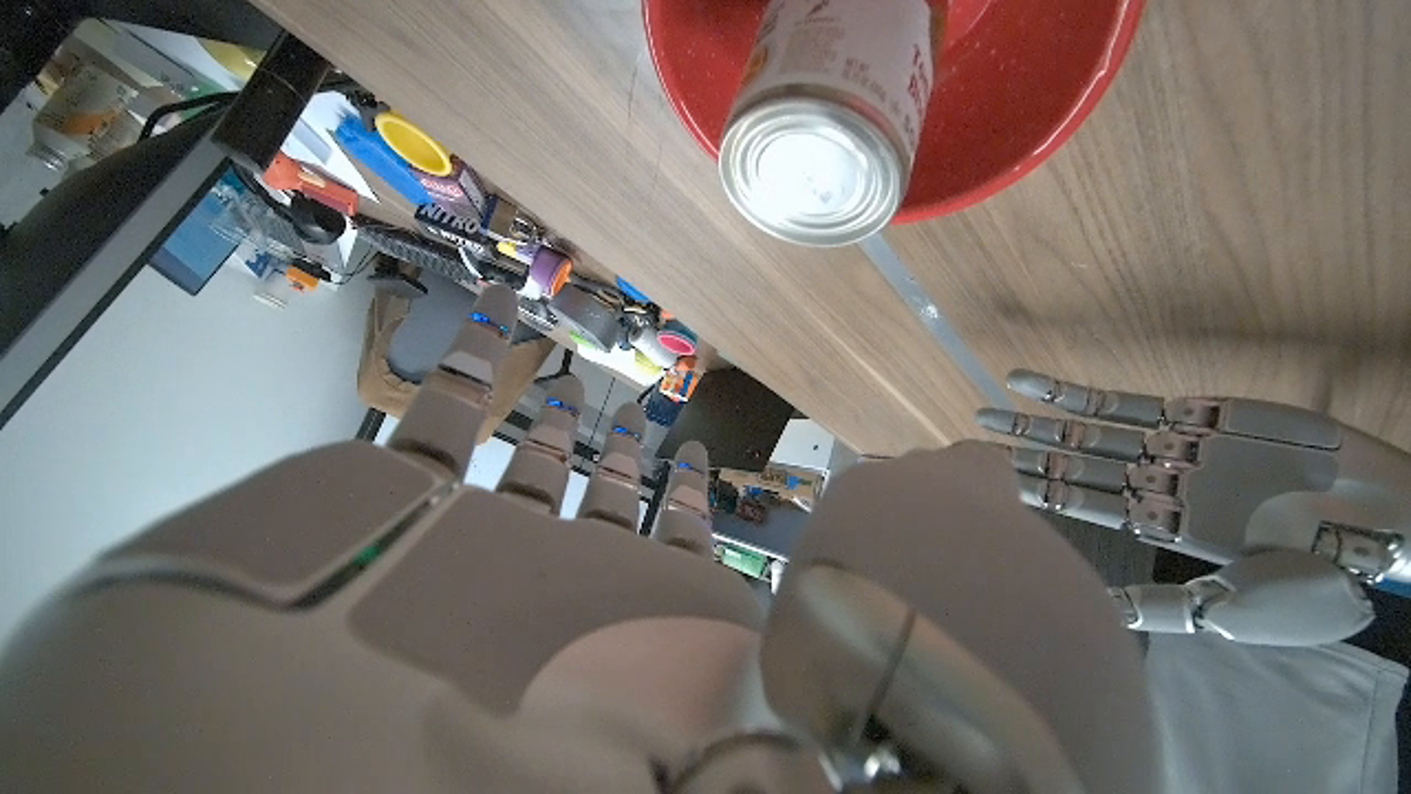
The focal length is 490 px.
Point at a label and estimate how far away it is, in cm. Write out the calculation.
Pixel: (849, 29)
Opposite edges: (759, 30), (931, 87)
Size in pixels = √((931 - 759)² + (87 - 30)²) = 181 px
Actual size ≈ 5.7 cm
Distance = focal length × actual size / size in pixels = 490 × 5.7 / 181 = 15.4 cm
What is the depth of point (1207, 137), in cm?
20.9
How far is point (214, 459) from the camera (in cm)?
156.8
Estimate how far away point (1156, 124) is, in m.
0.210
